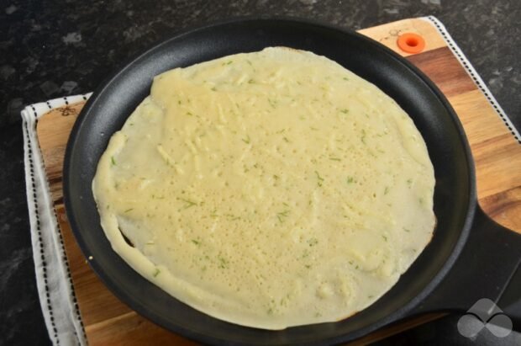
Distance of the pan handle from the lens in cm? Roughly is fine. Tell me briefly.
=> 49 cm.
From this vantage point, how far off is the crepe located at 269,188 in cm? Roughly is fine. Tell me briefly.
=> Depth: 54 cm.
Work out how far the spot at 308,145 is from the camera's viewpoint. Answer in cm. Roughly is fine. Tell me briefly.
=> Close to 56 cm.
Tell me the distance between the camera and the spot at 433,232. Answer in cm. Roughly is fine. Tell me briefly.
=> 53 cm from the camera.
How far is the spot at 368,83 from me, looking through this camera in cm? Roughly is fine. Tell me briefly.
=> 60 cm from the camera.
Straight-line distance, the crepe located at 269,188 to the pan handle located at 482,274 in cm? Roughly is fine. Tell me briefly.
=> ~14 cm
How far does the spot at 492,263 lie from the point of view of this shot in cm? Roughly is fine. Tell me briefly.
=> About 49 cm.
